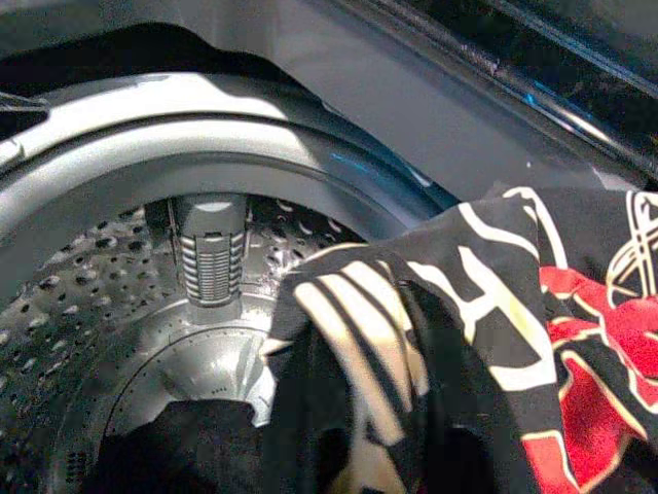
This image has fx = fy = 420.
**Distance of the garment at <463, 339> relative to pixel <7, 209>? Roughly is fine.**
I'd say 0.30 m.

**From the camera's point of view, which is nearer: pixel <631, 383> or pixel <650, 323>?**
Pretty sure it's pixel <631, 383>.

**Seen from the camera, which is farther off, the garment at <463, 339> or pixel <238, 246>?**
Probably pixel <238, 246>.

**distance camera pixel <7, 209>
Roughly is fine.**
About 0.26 m from the camera.

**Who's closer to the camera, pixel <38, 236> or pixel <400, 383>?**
Pixel <400, 383> is nearer the lens.

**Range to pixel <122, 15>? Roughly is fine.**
I'd estimate 0.27 m.

